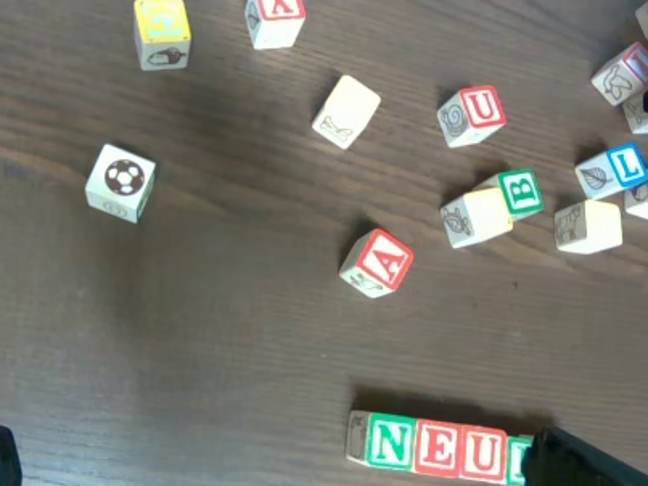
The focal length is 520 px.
[request] What distance separates the J-marked block @ (587,222) from the camera?
A: 36 cm
B: 53 cm
[reply] A
[request] Hey, how wide's the wooden cube @ (340,121)? Roughly is fine.
[reply] 3 cm
[request] How far is the wooden cube @ (340,121) located from the J-marked block @ (587,222)?
A: 11 cm
B: 4 cm
C: 19 cm
D: 7 cm
[reply] C
